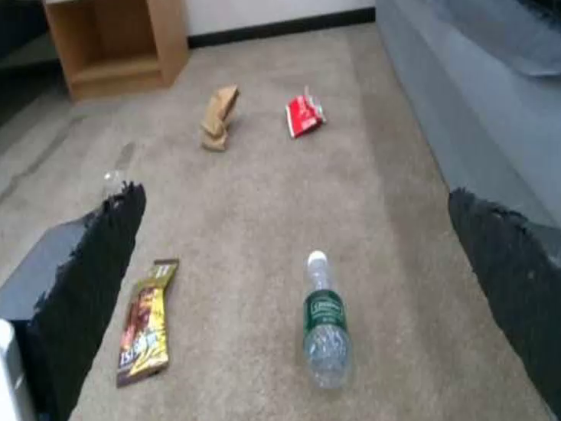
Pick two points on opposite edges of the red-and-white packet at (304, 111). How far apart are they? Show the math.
Physical size ≈ 9.5 cm
Endpoints: (288, 123), (318, 103)
Size in the image = √((318 − 288)² + (123 − 103)²) = 36 px
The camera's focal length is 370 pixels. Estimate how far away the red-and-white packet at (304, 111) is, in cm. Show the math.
Depth = focal length × physical size ÷ size in the image = 370 × 9.5 ÷ 36 = 97.6 cm
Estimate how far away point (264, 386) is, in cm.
50.6
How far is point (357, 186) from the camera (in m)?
0.803
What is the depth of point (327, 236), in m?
0.702
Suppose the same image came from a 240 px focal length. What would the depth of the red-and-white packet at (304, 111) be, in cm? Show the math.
Depth = focal length × physical size ÷ size in the image = 240 × 9.5 ÷ 36 = 63.3 cm
